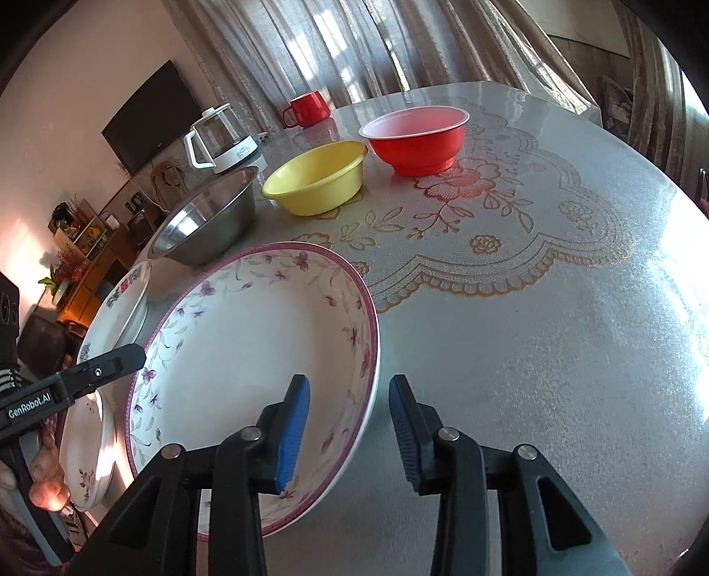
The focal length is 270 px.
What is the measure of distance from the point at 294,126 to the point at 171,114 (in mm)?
1751

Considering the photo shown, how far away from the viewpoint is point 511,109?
0.310m

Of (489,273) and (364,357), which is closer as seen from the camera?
(364,357)

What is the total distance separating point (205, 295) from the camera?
21.6 cm

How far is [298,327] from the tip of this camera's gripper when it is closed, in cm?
6.0

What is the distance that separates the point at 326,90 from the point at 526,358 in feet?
6.152

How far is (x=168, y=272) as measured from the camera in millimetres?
335

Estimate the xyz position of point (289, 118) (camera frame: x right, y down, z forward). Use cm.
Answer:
(-15.6, -50.5, 57.9)

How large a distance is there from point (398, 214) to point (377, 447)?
17.7cm

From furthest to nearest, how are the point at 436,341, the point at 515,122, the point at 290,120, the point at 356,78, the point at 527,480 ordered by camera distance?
1. the point at 356,78
2. the point at 290,120
3. the point at 515,122
4. the point at 436,341
5. the point at 527,480

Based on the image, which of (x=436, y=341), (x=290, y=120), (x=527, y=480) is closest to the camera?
(x=527, y=480)

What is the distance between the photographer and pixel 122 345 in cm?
22.7

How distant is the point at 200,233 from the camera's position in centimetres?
23.5

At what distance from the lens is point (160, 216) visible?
2007 millimetres

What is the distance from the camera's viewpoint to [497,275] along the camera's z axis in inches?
5.80

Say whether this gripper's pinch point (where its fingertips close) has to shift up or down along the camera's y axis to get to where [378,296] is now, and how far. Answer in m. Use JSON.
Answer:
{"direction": "up", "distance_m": 0.045}

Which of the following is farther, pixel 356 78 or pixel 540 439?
pixel 356 78

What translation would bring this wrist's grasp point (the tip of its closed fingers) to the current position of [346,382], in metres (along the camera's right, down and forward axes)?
(-0.002, 0.000, 0.006)

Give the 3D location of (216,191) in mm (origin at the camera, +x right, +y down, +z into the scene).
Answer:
(-179, -162, 316)

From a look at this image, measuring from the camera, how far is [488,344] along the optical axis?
0.414ft

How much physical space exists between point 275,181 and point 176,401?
0.784 feet

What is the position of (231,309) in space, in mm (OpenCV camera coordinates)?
(-95, -1, 209)

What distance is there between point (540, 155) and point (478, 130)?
111 mm

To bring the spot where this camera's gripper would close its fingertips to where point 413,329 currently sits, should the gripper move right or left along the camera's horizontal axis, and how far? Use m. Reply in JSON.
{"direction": "right", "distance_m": 0.035}

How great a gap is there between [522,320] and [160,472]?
0.556 ft

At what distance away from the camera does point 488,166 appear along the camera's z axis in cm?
22.1

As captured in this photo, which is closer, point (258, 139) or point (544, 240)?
point (544, 240)
